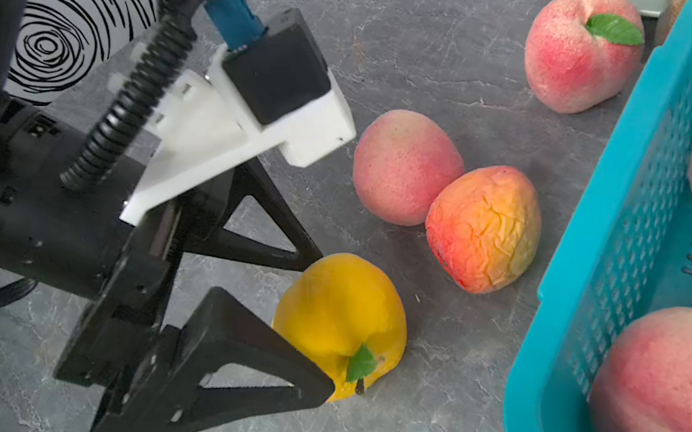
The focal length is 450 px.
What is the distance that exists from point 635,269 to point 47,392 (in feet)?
1.390

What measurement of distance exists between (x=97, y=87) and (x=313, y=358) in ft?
1.538

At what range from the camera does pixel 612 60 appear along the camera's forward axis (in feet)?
0.886

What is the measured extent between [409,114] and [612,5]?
150 mm

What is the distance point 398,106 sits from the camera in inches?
15.57

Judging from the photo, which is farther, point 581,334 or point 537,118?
point 537,118

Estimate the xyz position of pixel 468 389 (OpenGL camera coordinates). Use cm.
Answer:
(7.6, -9.9, -26.3)

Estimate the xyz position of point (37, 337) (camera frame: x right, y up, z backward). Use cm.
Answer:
(-24.5, -9.4, -42.1)

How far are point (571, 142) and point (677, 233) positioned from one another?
97mm

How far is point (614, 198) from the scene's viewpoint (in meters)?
0.177

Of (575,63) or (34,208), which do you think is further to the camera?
(575,63)

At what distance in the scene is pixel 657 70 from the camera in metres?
0.197

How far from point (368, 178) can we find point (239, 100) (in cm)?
13.5

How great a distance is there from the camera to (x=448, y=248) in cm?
25.1

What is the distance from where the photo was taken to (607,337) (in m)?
0.207

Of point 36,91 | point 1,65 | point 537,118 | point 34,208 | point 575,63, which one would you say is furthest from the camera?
point 36,91

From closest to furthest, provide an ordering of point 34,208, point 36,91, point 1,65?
point 1,65, point 34,208, point 36,91

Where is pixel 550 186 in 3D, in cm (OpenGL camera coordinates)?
(14.7, 2.0, -30.4)

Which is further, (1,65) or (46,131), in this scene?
(46,131)

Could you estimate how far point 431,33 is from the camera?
425 mm

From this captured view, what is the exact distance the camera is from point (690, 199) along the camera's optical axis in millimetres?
254

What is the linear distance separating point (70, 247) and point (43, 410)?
262mm

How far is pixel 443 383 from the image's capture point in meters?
0.271
